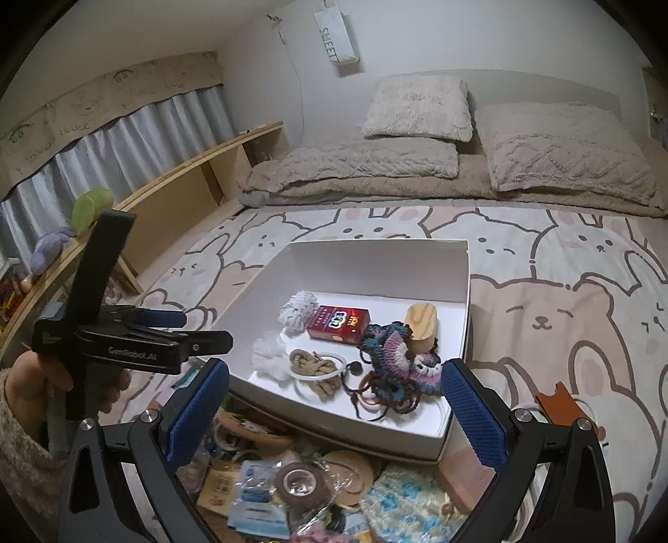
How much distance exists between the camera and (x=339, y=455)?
0.760 feet

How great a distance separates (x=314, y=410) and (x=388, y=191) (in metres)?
0.698

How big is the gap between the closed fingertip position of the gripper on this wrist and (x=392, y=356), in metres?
0.169

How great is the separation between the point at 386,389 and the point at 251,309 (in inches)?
9.32

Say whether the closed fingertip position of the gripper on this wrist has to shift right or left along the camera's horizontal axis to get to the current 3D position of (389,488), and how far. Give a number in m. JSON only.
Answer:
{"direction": "right", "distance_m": 0.049}

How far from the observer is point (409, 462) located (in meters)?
0.196

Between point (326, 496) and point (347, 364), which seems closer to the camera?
point (326, 496)

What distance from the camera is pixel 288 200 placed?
90.0cm

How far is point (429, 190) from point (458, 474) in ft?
2.320

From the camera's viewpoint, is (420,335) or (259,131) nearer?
(420,335)

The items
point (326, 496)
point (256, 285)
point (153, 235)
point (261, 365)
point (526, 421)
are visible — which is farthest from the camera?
point (153, 235)

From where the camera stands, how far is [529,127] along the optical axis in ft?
1.692

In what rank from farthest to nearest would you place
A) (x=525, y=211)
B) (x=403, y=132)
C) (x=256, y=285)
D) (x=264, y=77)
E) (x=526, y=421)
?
1. (x=264, y=77)
2. (x=403, y=132)
3. (x=525, y=211)
4. (x=256, y=285)
5. (x=526, y=421)

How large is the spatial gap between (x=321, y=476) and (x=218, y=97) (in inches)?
65.54

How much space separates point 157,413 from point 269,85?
147.6cm

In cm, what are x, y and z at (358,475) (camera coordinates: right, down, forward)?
(2.3, 19.1, 21.0)

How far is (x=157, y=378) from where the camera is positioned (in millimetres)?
413

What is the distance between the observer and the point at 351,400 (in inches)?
12.08

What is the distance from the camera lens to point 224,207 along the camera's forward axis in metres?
1.100

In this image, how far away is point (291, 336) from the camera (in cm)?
43.3

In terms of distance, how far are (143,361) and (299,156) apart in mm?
898

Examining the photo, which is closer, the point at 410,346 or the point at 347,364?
the point at 410,346

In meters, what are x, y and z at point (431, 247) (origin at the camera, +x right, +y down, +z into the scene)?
(0.133, -0.055, 0.340)

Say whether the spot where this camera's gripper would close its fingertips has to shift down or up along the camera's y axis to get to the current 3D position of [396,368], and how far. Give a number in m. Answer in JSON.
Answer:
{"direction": "down", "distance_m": 0.056}

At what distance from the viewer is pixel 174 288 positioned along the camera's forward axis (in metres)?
0.663

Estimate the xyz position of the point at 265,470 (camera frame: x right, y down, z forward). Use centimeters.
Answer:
(-7.7, 20.0, 22.2)

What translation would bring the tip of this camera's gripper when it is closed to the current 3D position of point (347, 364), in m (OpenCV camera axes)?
(0.013, 0.069, 0.211)
